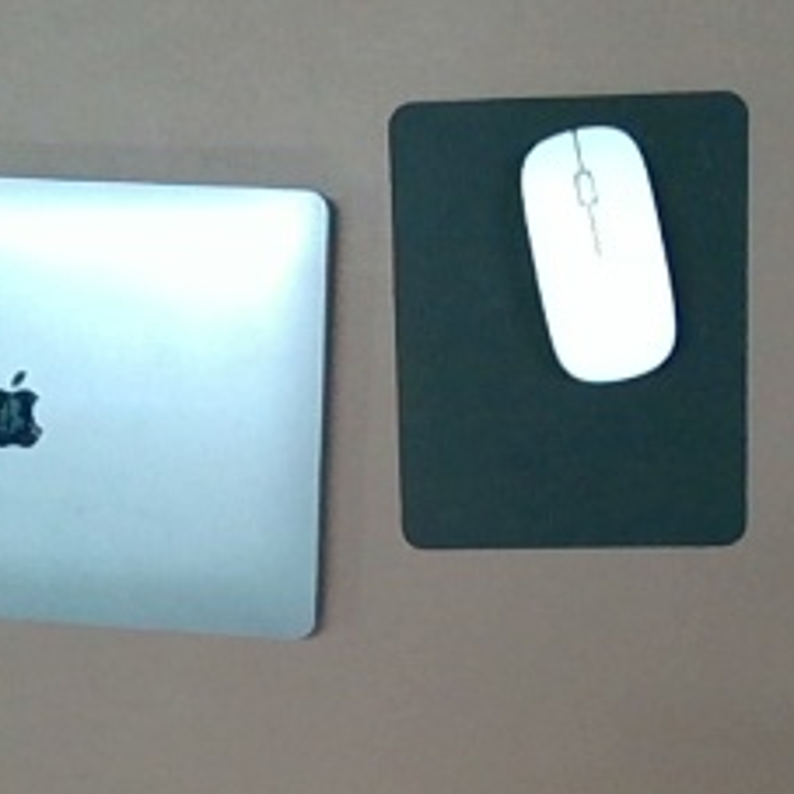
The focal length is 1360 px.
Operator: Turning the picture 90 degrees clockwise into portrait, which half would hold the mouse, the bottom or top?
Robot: bottom
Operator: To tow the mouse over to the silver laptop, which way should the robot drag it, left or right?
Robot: left
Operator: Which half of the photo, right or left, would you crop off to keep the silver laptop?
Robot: right
